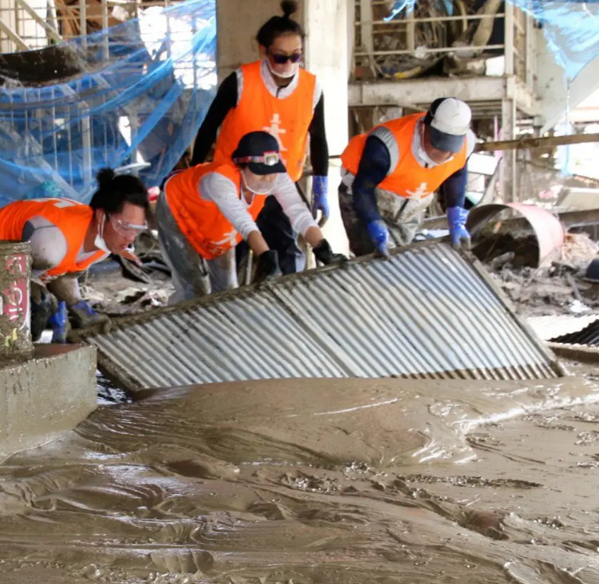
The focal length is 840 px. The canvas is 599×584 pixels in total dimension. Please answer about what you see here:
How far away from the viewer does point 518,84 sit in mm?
15137

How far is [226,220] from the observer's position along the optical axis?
520 cm

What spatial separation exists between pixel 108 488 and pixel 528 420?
2.01 metres

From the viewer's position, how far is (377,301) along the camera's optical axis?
15.6 feet

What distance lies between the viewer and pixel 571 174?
14966mm

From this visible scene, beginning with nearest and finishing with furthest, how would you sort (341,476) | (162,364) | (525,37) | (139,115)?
(341,476), (162,364), (139,115), (525,37)

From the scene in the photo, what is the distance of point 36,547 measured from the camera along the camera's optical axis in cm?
239

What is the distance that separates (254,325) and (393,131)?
72.4 inches

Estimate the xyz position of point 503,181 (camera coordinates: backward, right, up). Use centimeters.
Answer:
(-1533, 372, 202)

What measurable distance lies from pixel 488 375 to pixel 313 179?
2212mm

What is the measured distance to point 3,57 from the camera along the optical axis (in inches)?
326

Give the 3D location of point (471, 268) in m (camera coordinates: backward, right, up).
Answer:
(-5.09, 1.04, 0.14)

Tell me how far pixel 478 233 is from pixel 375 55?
222 inches

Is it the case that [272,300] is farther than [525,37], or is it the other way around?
[525,37]

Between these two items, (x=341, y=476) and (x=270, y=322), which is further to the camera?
(x=270, y=322)

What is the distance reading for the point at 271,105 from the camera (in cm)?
568

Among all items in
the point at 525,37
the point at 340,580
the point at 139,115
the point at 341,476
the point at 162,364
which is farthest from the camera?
the point at 525,37

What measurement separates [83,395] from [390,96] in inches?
472

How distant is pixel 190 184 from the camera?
524cm

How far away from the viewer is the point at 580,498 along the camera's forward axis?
9.34 feet

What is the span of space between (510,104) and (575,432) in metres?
11.8

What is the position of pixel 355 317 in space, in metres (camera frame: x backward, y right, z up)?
(-4.65, 0.31, -0.14)

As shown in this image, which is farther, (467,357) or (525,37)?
(525,37)
